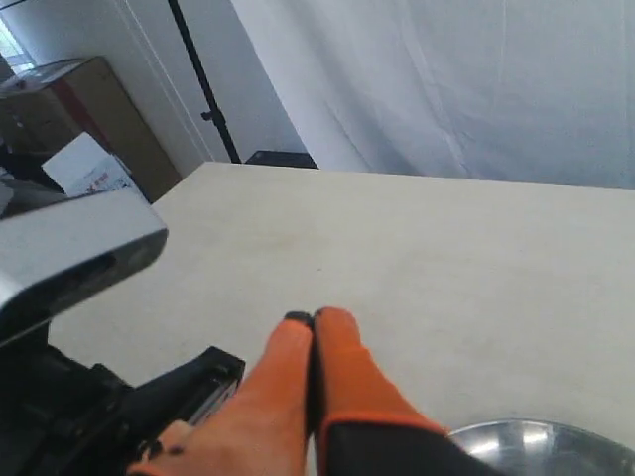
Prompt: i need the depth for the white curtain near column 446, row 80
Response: About 834 mm.

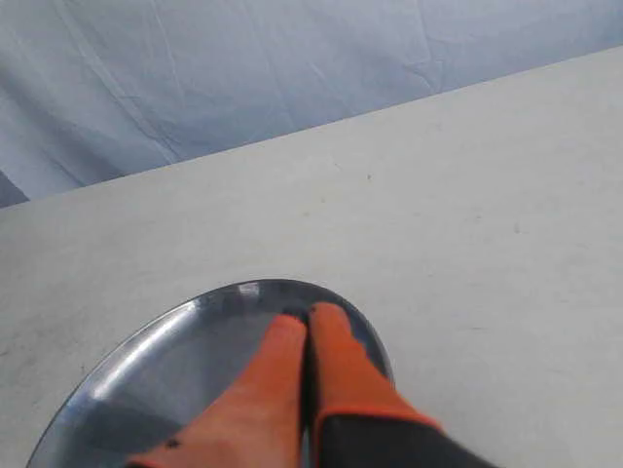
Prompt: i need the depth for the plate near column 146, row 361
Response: About 404 mm.

